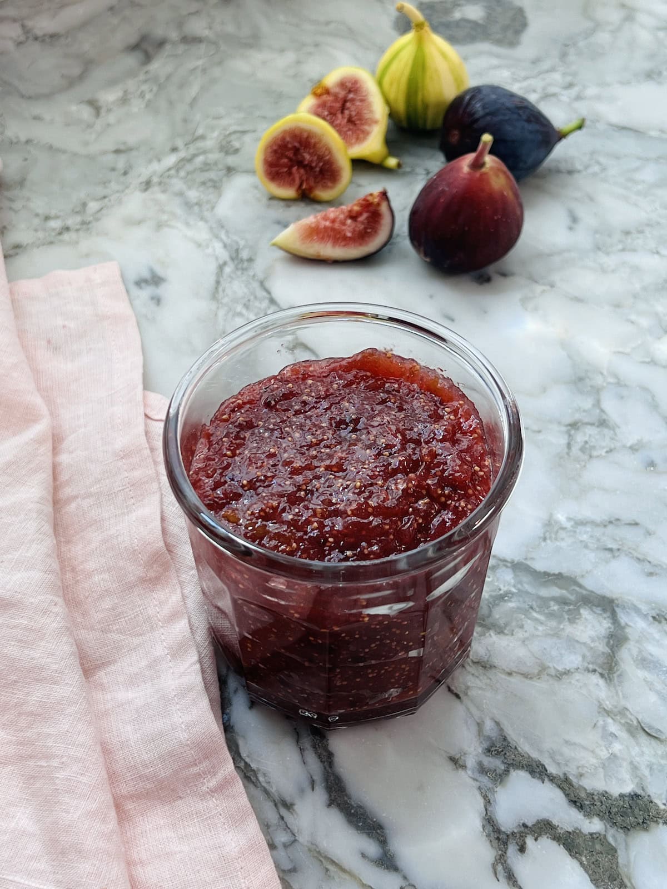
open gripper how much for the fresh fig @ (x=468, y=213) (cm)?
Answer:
about 5 cm
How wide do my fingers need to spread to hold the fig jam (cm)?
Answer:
about 8 cm
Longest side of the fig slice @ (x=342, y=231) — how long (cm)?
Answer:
about 5 cm
